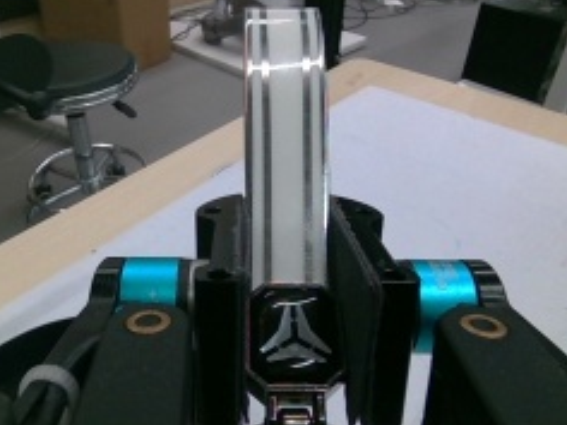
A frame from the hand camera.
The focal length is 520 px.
Query: Can you estimate how far the spot near [284, 145] is from point [311, 267]? A rough figure will do.
Result: approx. 1 inch
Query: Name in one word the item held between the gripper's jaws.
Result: belt
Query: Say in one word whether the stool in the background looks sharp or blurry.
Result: blurry
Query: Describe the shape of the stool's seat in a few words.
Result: round and flat
